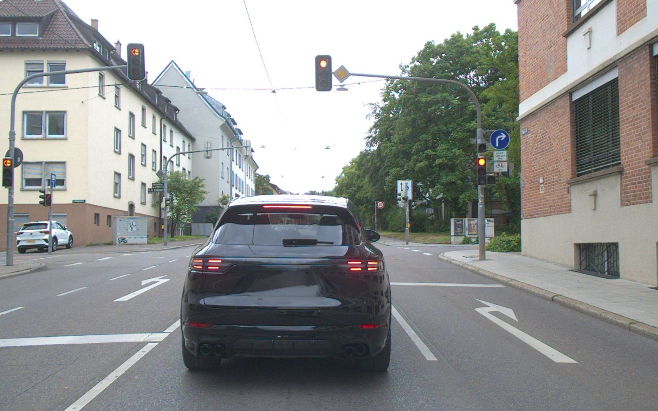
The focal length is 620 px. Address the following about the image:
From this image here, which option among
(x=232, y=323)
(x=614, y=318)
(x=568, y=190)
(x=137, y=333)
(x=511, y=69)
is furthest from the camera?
(x=511, y=69)

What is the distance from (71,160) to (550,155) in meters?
29.0

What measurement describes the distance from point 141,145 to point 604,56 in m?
40.1

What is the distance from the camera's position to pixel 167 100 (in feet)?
196

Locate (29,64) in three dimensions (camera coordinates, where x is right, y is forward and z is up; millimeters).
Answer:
(-17849, 37370, 7980)

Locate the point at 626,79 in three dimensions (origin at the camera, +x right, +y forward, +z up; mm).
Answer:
(6349, 13275, 2571)

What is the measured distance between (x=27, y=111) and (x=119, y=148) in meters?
7.22

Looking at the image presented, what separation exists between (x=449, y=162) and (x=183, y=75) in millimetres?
38593

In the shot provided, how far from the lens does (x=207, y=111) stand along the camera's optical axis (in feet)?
225

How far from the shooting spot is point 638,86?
503 inches

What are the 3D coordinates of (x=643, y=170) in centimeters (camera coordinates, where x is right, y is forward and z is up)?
(636, 1258, 68)

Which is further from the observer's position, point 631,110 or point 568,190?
point 568,190

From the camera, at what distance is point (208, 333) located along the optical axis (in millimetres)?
5298

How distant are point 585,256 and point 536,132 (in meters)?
4.50

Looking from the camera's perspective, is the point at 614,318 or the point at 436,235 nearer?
the point at 614,318

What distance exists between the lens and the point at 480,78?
1756 inches

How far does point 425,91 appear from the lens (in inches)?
1727

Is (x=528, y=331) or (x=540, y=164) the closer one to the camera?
(x=528, y=331)

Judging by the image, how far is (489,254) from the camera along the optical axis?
21061 mm

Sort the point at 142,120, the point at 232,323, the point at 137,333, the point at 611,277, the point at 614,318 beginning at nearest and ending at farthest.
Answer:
the point at 232,323 → the point at 137,333 → the point at 614,318 → the point at 611,277 → the point at 142,120

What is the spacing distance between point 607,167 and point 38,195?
32.5 meters

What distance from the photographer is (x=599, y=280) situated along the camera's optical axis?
1302cm

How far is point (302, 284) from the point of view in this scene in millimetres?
5338
